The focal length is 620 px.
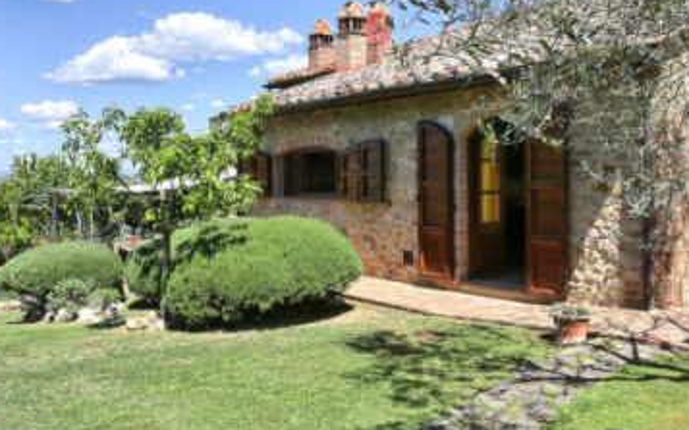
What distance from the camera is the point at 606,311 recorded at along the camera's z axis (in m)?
7.48

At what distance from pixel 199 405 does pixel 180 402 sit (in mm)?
233

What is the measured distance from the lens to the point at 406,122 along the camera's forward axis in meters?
10.2

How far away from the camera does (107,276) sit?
1121cm

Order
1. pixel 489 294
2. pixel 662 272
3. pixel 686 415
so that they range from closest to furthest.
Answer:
pixel 686 415, pixel 662 272, pixel 489 294

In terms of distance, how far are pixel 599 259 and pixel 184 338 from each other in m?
5.30

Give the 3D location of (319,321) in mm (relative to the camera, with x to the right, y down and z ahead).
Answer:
(-324, 1413, 8488)

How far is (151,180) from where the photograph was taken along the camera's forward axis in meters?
7.86

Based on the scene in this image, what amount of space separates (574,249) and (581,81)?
12.3 feet

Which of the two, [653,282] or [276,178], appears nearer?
[653,282]

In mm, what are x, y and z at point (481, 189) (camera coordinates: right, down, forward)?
(2191, -408, 9768)

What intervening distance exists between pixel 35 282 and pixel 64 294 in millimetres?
617

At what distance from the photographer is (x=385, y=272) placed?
432 inches

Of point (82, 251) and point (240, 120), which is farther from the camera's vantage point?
point (82, 251)

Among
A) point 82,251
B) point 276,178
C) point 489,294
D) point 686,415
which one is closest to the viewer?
point 686,415

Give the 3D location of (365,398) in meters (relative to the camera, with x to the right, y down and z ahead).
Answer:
(0.18, 1.50, 5.21)

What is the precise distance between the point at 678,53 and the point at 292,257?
17.4 ft

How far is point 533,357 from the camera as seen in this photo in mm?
6121

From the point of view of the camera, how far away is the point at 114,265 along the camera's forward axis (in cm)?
1139

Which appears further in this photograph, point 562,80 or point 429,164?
point 429,164

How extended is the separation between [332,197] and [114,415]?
758 centimetres

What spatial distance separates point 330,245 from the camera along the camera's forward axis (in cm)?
852

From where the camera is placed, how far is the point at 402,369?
601cm
